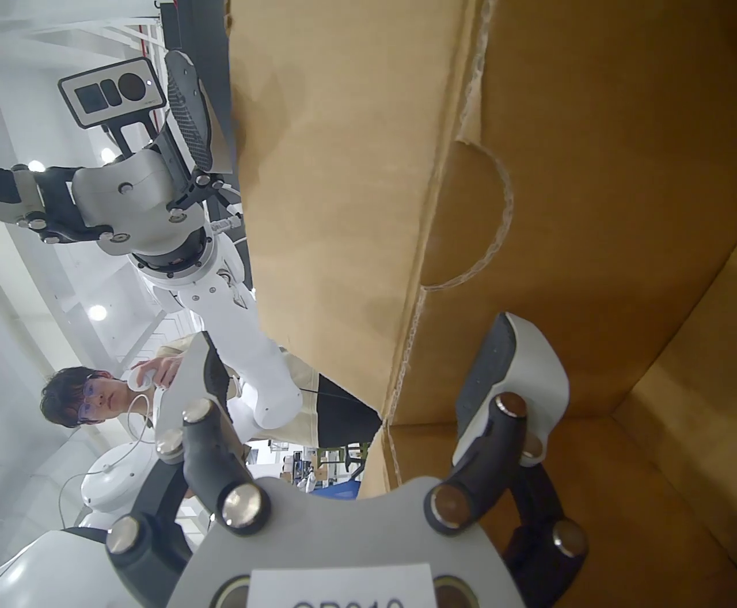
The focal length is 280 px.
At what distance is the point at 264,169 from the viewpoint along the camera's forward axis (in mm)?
138

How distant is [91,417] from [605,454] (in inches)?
50.38

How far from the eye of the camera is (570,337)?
128mm

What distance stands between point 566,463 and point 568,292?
0.308ft

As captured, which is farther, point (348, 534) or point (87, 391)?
point (87, 391)

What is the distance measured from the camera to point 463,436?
8.0cm

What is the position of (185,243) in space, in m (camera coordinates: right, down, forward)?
(-0.147, -0.047, 0.225)

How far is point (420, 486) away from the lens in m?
0.06

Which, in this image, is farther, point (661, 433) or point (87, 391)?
point (87, 391)

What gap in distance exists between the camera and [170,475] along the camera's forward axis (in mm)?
69

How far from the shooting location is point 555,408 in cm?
7.4

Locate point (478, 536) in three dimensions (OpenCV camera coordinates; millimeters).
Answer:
(22, 47, 53)

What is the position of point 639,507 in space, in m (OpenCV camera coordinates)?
(0.133, 0.100, 0.122)

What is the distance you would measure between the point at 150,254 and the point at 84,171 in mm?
64

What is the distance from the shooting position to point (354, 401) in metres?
0.85

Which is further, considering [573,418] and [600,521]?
[573,418]

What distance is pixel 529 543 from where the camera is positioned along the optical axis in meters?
0.07

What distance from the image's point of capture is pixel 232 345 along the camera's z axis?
0.35 m

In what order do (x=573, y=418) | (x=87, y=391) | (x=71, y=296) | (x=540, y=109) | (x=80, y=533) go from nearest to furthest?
(x=540, y=109), (x=573, y=418), (x=80, y=533), (x=87, y=391), (x=71, y=296)

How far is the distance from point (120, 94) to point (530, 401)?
0.30 metres

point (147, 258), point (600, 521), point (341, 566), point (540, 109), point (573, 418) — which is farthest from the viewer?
point (147, 258)

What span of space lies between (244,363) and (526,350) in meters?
0.37

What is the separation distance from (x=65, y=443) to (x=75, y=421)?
4.47 metres
